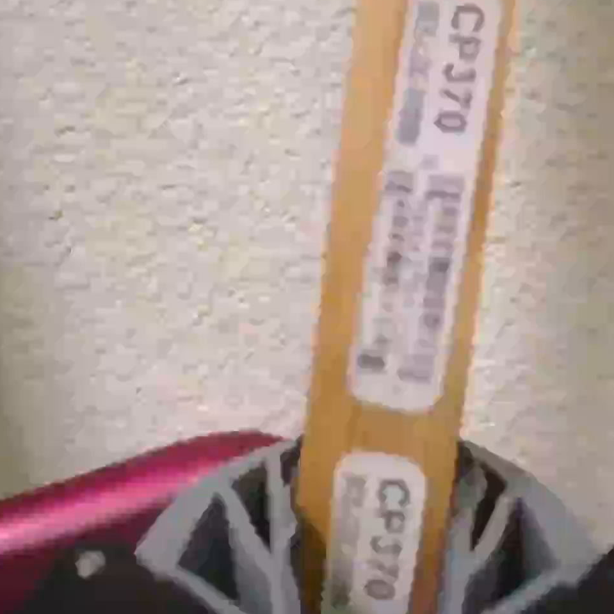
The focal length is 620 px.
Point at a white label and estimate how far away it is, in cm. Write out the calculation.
Pixel: (449, 50)
Edge pixels: (380, 188), (472, 202)
Apparent span = √((472 − 380)² + (202 − 188)²) = 93 px
True span ≈ 1.1 cm
Distance = focal length × true span ÷ apparent span = 620 × 1.1 ÷ 93 = 7.3 cm
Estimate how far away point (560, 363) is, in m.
0.128
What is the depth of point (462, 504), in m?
0.095
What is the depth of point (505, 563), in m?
0.087
